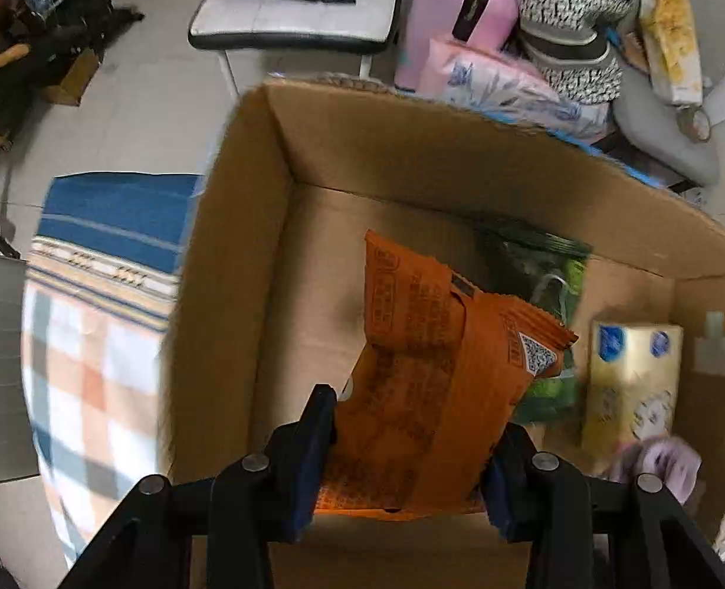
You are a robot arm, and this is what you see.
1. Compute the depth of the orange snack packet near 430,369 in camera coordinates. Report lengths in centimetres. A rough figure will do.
It's roughly 10 cm from the lens.
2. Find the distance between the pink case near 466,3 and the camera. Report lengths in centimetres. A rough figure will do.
Estimated at 55 cm.
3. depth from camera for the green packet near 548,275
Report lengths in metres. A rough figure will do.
It's 0.19 m away.
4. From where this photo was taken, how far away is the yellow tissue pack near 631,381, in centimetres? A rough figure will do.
The depth is 18 cm.
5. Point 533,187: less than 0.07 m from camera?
No.
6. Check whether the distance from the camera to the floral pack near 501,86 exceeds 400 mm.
Yes.
